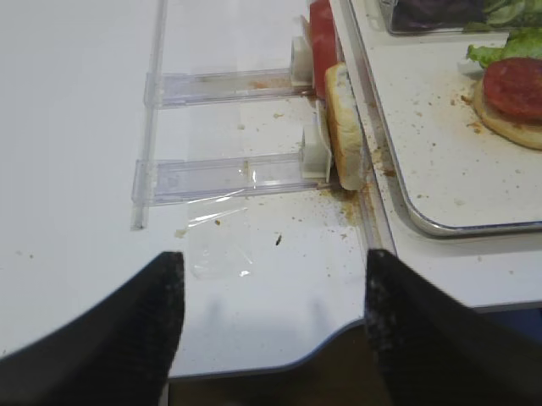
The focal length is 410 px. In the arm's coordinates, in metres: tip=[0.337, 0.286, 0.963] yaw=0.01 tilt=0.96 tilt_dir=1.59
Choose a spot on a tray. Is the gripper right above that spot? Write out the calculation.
Tray: at (423, 222)
Where the gripper would land: (275, 372)
Offset right in the picture ≈ 0.106 m
Offset up in the picture ≈ 0.096 m
Picture right, in the arm's axes = (cos(yaw), sin(yaw)) = (cos(0.01), sin(0.01)) = (1.000, 0.010)
Picture up, in the arm's axes = (-sin(yaw), cos(yaw)) = (-0.010, 1.000)
Move = offset right · picture right + offset up · picture up = 0.106 · (1.000, 0.010) + 0.096 · (-0.010, 1.000) = (0.105, 0.097) m
New position = tip + move = (0.337, 0.286) + (0.105, 0.097) = (0.442, 0.383) m
Length of the move = √(0.105² + 0.097²) = 0.143 m
Lined up (within 0.02 m)? 0.143 ≥ 0.02, so no
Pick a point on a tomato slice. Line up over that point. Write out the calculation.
Tomato slice: at (321, 38)
Where the gripper would land: (275, 372)
Offset right in the picture ≈ 0.038 m
Offset up in the picture ≈ 0.227 m
Picture right, in the arm's axes = (cos(yaw), sin(yaw)) = (cos(0.01), sin(0.01)) = (1.000, 0.010)
Picture up, in the arm's axes = (-sin(yaw), cos(yaw)) = (-0.010, 1.000)
Move = offset right · picture right + offset up · picture up = 0.038 · (1.000, 0.010) + 0.227 · (-0.010, 1.000) = (0.036, 0.227) m
New position = tip + move = (0.337, 0.286) + (0.036, 0.227) = (0.373, 0.513) m
Length of the move = √(0.036² + 0.227²) = 0.230 m
Lined up before moving (within 0.02 m)? 0.230 ≥ 0.02, so no
